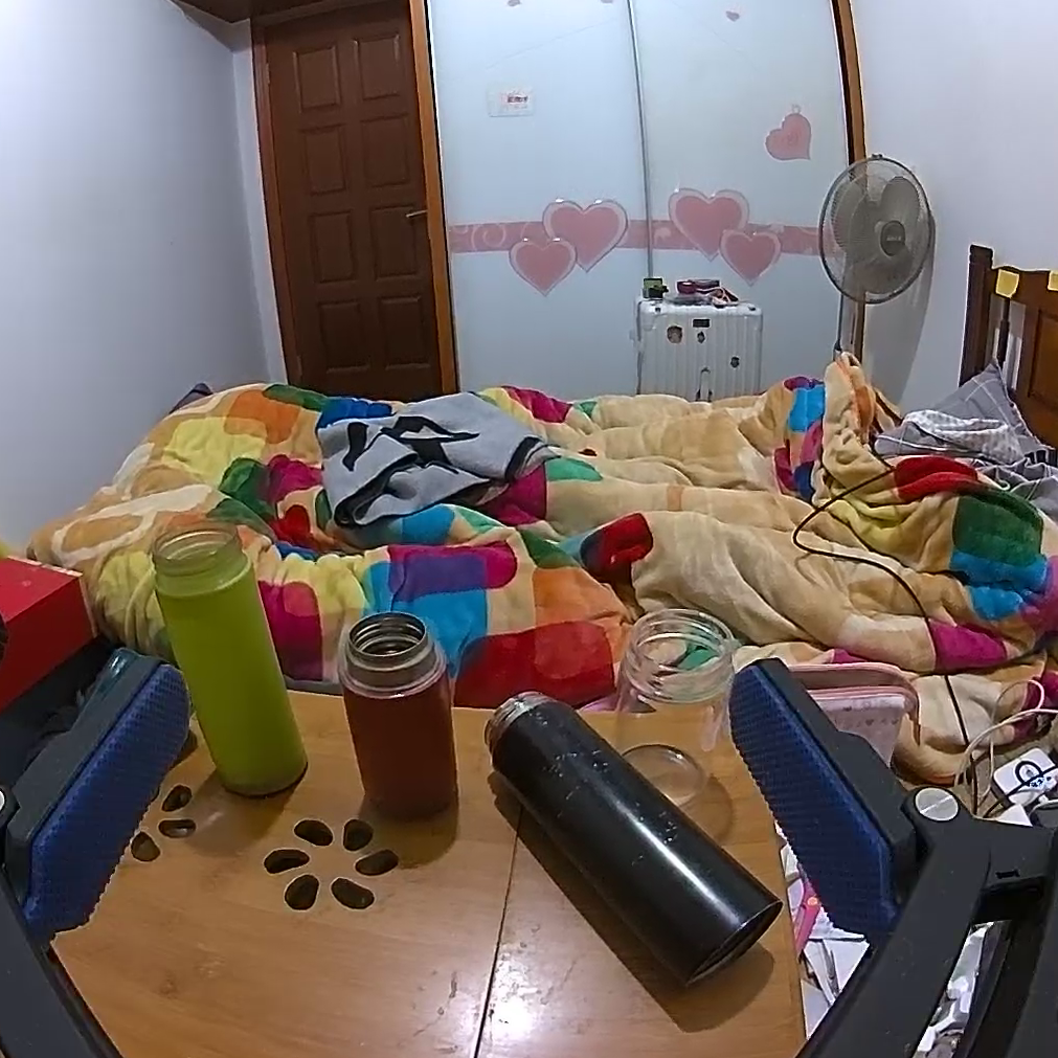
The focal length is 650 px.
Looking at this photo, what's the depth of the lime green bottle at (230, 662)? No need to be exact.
36 cm.
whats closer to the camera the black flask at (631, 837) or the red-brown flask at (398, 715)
The black flask.
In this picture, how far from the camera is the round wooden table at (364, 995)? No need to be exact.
25 cm.
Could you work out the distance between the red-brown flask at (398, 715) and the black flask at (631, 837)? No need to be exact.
14 cm.
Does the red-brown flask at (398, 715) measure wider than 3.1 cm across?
Yes.
